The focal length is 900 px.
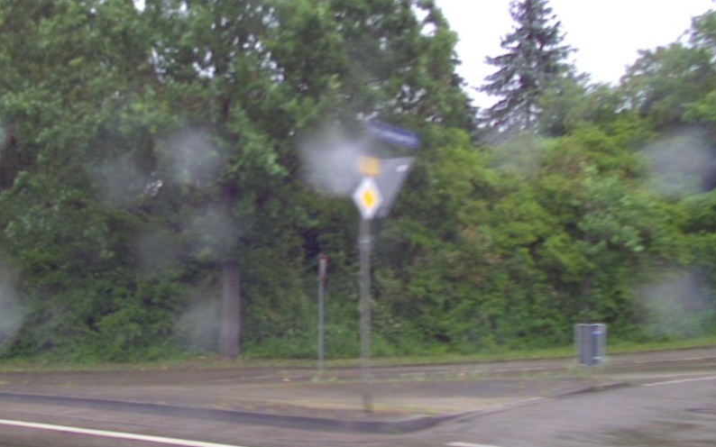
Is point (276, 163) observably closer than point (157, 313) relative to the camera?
Yes

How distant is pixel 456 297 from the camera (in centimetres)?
2764

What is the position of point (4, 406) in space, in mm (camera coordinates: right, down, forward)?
(-6075, 3055, 14617)

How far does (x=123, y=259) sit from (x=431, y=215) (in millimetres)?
10272

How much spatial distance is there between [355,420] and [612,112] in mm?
31735

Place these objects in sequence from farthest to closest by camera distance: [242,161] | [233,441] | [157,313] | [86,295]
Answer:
[86,295] → [157,313] → [242,161] → [233,441]

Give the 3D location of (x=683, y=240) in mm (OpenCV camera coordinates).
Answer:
(10091, 597, 30812)

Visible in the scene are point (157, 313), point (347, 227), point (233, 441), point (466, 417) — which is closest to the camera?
point (233, 441)

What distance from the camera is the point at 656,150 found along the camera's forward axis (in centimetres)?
3579

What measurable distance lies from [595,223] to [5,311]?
1878 centimetres

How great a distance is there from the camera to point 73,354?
87.2ft

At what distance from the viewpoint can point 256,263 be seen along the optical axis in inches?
1034

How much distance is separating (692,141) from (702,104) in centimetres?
268

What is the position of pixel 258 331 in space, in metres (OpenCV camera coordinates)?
(-2.96, 3.10, 26.49)

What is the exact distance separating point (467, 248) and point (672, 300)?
26.2 feet

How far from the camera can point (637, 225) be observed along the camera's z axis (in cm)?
2870

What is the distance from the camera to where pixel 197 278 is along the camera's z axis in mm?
27961

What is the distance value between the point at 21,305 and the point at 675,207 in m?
21.2

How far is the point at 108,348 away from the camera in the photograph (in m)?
25.9

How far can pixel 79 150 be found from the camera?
23.1 meters

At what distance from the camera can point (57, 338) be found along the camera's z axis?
26954mm

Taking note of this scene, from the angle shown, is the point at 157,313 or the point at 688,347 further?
the point at 688,347

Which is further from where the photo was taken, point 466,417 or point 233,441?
point 466,417
